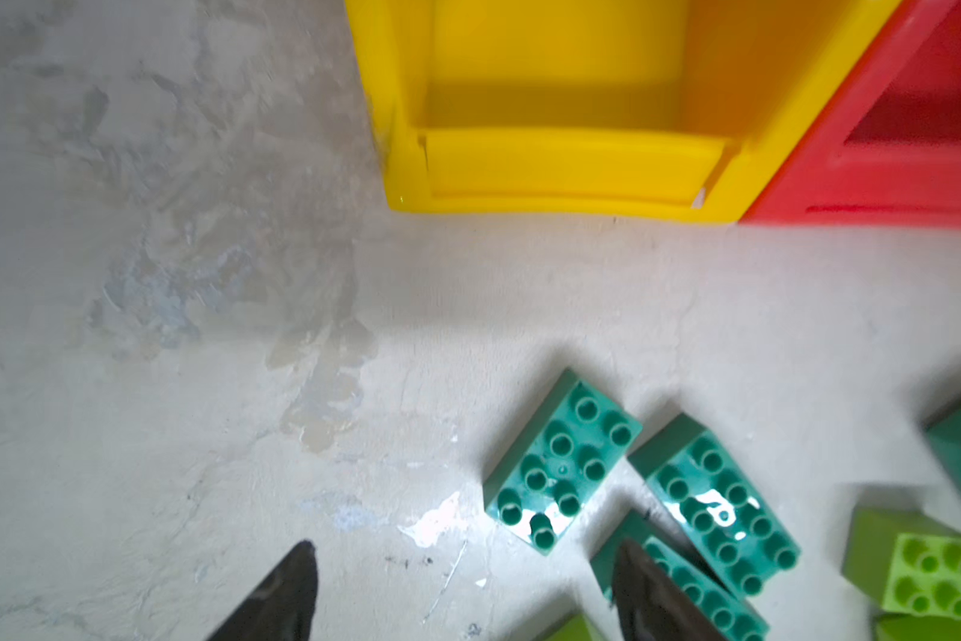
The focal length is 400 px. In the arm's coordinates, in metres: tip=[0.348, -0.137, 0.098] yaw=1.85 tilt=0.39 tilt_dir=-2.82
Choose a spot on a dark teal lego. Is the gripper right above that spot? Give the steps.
Dark teal lego: at (577, 436)
Spot straight below the gripper: (464, 435)
Gap right in the picture ≈ 0.045 m
Gap up in the picture ≈ 0.006 m
Picture right, in the arm's axes = (cos(yaw), sin(yaw)) = (cos(1.85), sin(1.85)) = (-0.276, 0.961)
Picture up, in the arm's axes = (-sin(yaw), cos(yaw)) = (-0.961, -0.276)
Move = gap right · picture right + gap up · picture up = 0.045 · (-0.276, 0.961) + 0.006 · (-0.961, -0.276) = (-0.018, 0.042) m
New position = tip + move = (0.348, -0.137) + (-0.018, 0.042) = (0.330, -0.095) m
Length of the move = √((-0.018)² + 0.042²) = 0.046 m
Lined up (within 0.02 m)? 0.046 ≥ 0.02, so no
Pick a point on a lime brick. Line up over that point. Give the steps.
Lime brick: at (914, 563)
Spot straight below the gripper: (464, 435)
Gap right in the picture ≈ 0.176 m
Gap up in the picture ≈ -0.041 m
Picture right, in the arm's axes = (cos(yaw), sin(yaw)) = (cos(1.85), sin(1.85)) = (-0.276, 0.961)
Picture up, in the arm's axes = (-sin(yaw), cos(yaw)) = (-0.961, -0.276)
Move = gap right · picture right + gap up · picture up = 0.176 · (-0.276, 0.961) + (-0.041) · (-0.961, -0.276) = (-0.009, 0.180) m
New position = tip + move = (0.348, -0.137) + (-0.009, 0.180) = (0.339, 0.043) m
Length of the move = √((-0.009)² + 0.180²) = 0.180 m
Lined up to begin with (within 0.02 m)? 0.180 ≥ 0.02, so no
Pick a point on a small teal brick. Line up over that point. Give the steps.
Small teal brick: at (729, 614)
Spot straight below the gripper: (464, 435)
Gap right in the picture ≈ 0.106 m
Gap up in the picture ≈ -0.062 m
Picture right, in the arm's axes = (cos(yaw), sin(yaw)) = (cos(1.85), sin(1.85)) = (-0.276, 0.961)
Picture up, in the arm's axes = (-sin(yaw), cos(yaw)) = (-0.961, -0.276)
Move = gap right · picture right + gap up · picture up = 0.106 · (-0.276, 0.961) + (-0.062) · (-0.961, -0.276) = (0.030, 0.119) m
New position = tip + move = (0.348, -0.137) + (0.030, 0.119) = (0.378, -0.018) m
Length of the move = √(0.030² + 0.119²) = 0.123 m
Lined up to begin with (within 0.02 m)? 0.123 ≥ 0.02, so no
